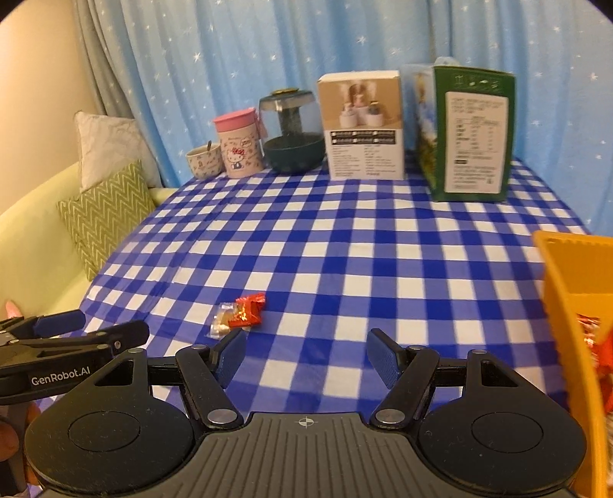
**Quick sanity check: pixel column 176, row 178 more than 200 centimetres out from the camera?**
No

**Pixel column 62, row 303 is how far from the camera? (in cm) Round it.**
90

**Roughly how far is pixel column 312, row 76 from pixel column 233, row 142 in the actual scene? (in cm) Round it.**
33

**Distance of pixel column 233, row 142 from the lens? (in cm) Round it.**
54

**is pixel column 458, row 268 further away than 40 centimetres from cam**
No

**please estimate depth for pixel column 300, row 176
(in cm) Round it.**
53

